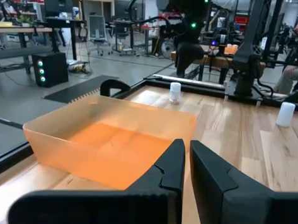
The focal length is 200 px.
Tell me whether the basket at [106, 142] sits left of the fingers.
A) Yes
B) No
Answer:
A) Yes
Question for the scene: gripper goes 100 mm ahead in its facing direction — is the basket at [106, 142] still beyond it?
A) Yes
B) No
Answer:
A) Yes
